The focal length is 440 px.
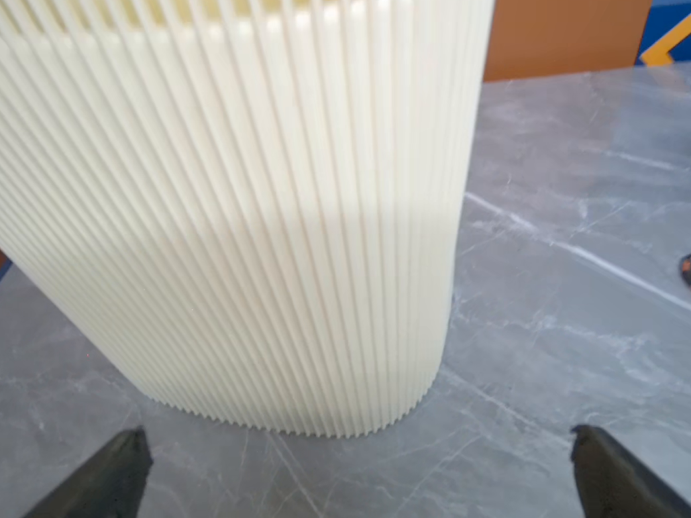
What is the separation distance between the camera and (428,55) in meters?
0.099

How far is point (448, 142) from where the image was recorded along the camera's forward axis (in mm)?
125

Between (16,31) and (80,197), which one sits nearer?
(16,31)

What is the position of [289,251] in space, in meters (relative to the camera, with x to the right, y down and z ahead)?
(-0.017, -0.003, 0.136)

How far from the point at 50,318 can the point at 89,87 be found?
0.878 ft

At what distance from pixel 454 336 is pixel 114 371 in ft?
0.663

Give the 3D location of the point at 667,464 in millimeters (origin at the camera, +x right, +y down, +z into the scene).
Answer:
(147, 86, 208)

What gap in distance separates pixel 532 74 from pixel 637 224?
9.30 inches

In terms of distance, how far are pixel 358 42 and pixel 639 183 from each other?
325 millimetres

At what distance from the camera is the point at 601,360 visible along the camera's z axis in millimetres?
243

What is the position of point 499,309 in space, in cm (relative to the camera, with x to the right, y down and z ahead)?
(9.4, 2.7, 27.2)

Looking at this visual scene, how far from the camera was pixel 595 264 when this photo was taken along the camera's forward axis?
0.929 ft

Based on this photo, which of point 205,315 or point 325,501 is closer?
point 205,315

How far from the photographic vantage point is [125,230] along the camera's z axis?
13.9cm

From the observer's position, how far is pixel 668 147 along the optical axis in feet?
1.148

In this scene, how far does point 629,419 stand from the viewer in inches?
8.74

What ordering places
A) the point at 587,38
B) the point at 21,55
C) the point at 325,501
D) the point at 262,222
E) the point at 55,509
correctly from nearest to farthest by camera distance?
the point at 55,509
the point at 21,55
the point at 262,222
the point at 325,501
the point at 587,38

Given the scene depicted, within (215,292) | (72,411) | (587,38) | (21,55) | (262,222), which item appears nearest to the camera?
(21,55)

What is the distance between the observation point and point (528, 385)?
0.785ft

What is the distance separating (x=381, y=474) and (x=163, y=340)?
11.6cm

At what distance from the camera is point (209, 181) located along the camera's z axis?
0.119 meters

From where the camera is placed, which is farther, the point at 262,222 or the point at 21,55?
the point at 262,222

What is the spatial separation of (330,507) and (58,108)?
0.187m
